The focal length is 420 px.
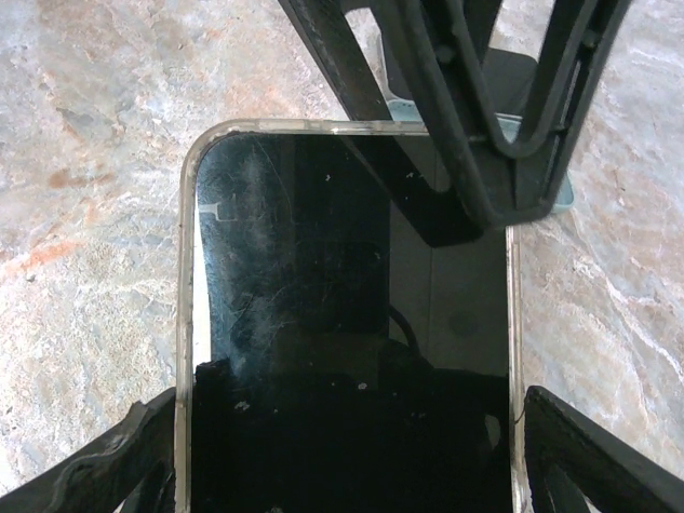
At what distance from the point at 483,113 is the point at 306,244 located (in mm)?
44

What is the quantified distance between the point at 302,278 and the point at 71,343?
0.158m

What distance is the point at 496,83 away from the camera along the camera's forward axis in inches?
13.07

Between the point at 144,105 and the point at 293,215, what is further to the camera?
the point at 144,105

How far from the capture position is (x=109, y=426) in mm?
187

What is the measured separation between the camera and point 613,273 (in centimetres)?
31.2

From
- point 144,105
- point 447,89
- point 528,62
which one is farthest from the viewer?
point 528,62

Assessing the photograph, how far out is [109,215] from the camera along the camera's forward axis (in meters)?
0.219

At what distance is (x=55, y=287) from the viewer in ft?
0.656

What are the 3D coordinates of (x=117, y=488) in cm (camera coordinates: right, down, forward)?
(-3.6, 3.7, 6.7)

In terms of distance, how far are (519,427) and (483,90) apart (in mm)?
72

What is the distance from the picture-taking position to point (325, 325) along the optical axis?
92 millimetres

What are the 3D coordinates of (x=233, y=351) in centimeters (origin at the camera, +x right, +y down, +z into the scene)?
(-2.3, 2.0, 9.0)

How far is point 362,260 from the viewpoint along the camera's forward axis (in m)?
0.093

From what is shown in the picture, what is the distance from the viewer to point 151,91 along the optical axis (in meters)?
0.251

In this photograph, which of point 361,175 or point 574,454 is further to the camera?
point 361,175

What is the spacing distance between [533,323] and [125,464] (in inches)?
10.25

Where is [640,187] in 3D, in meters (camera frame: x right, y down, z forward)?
(0.257, -0.060, 0.358)

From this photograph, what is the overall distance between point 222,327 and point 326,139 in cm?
4.7

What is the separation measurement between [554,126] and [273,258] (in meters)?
0.060

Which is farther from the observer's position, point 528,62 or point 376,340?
point 528,62

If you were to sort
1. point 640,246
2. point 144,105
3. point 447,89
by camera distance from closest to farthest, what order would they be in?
point 447,89 < point 144,105 < point 640,246

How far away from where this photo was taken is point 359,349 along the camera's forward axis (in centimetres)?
9.2
